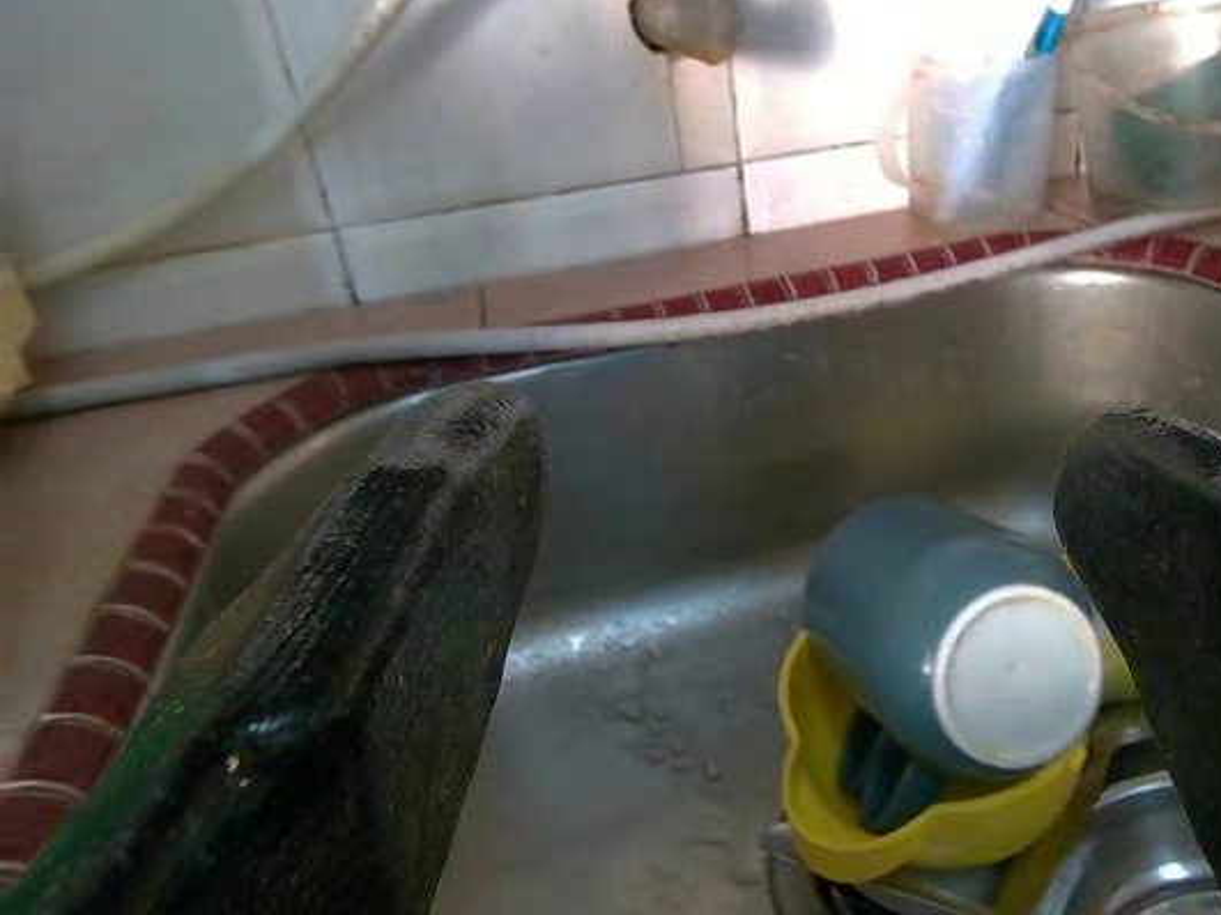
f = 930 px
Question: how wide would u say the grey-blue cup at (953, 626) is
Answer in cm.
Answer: 7.2 centimetres

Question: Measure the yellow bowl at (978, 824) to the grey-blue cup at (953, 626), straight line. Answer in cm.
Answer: 6.9 centimetres

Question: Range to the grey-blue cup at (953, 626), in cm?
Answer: 26.7 centimetres

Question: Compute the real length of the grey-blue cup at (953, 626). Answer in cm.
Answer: 10.7 centimetres

